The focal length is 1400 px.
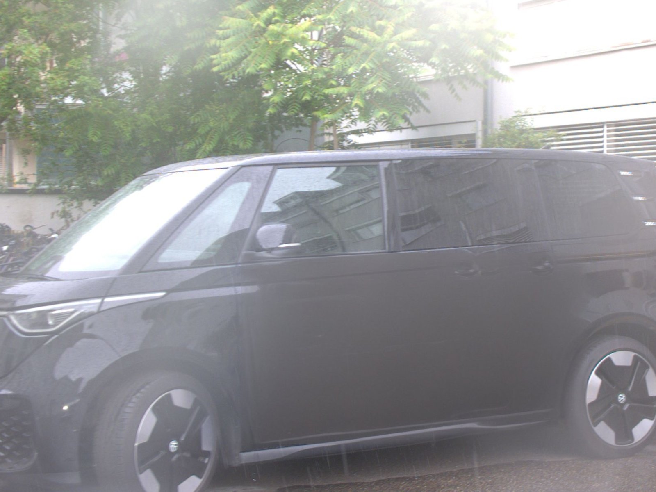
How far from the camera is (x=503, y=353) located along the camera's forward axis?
8043 millimetres

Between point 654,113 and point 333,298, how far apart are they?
12306 millimetres

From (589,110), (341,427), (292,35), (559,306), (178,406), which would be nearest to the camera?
(178,406)

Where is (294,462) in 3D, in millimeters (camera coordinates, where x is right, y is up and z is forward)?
(-174, -1131, 7381)

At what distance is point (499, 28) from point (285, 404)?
1166 cm

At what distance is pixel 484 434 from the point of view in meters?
7.93

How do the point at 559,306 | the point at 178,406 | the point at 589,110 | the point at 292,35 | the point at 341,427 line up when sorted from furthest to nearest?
the point at 589,110, the point at 292,35, the point at 559,306, the point at 341,427, the point at 178,406

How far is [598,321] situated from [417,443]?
140 centimetres

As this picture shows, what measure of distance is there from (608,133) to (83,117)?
7543 mm

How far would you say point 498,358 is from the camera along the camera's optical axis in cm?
800

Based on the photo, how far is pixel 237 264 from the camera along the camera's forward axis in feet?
24.0

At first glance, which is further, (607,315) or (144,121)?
(144,121)

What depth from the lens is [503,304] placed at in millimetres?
8006

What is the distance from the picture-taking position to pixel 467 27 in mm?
17836

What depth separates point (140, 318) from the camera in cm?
703

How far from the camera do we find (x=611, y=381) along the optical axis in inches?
331

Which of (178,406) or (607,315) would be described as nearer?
(178,406)

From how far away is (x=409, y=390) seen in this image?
759cm

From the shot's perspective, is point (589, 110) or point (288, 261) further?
point (589, 110)

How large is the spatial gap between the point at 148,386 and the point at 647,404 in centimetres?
312

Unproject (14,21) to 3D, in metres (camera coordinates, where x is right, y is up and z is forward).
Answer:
(-4.27, 3.03, 19.13)

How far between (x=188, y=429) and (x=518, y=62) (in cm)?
1517

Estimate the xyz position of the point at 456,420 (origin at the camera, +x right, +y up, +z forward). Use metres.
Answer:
(0.70, -0.94, 7.64)
